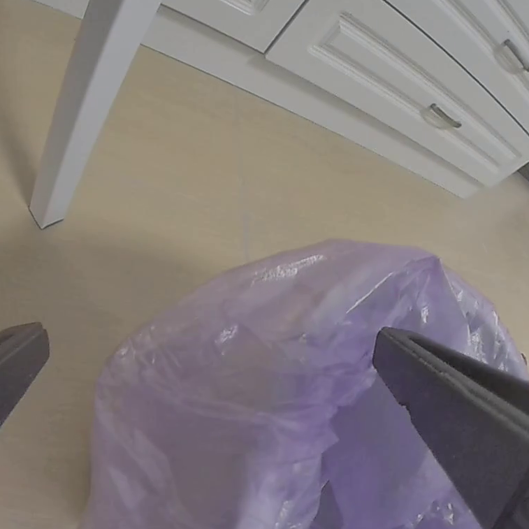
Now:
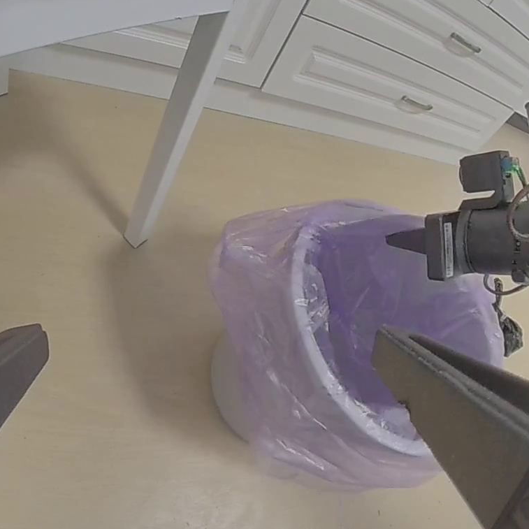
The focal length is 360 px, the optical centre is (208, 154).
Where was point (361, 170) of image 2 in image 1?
[365, 182]
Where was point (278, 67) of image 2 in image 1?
[292, 30]
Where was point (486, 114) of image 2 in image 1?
[512, 149]
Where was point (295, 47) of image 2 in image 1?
[318, 9]
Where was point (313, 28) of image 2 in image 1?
out of view
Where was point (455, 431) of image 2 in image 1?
on the gripper
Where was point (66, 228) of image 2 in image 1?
out of view
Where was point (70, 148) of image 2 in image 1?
out of view
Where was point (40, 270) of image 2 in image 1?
out of view
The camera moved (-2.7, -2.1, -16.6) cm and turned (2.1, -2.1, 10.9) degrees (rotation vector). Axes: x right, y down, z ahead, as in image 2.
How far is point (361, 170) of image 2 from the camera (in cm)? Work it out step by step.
Match in image 1: (365, 182)
Lens distortion: too large to triangulate
Depth ≈ 82.4 cm
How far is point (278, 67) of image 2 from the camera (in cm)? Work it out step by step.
Match in image 1: (292, 30)
Lens distortion: too large to triangulate
Depth ≈ 70.1 cm
